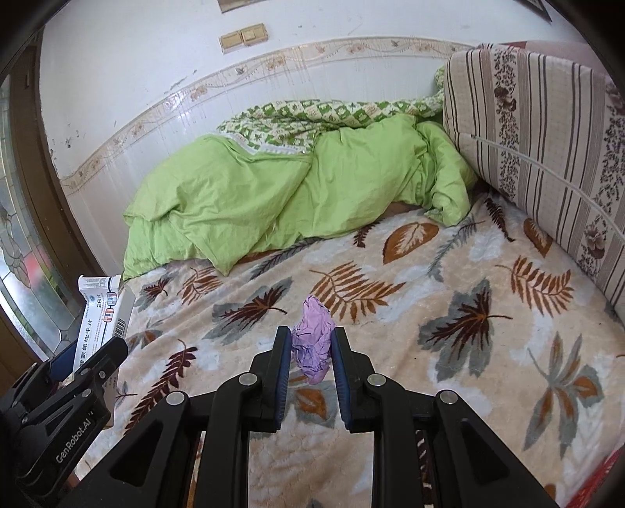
- Is a leaf-patterned blanket in the frame? Answer yes or no.
- yes
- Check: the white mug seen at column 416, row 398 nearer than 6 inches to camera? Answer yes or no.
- I can't answer that: there isn't a white mug in the photo.
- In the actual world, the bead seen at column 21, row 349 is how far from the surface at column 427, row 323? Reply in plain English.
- I don't see any bead in this image.
- What's the distance from my viewpoint to the surface at column 295, row 63? Reply in plain English.
- The camera's distance to the surface at column 295, row 63 comes out to 24.1 inches.
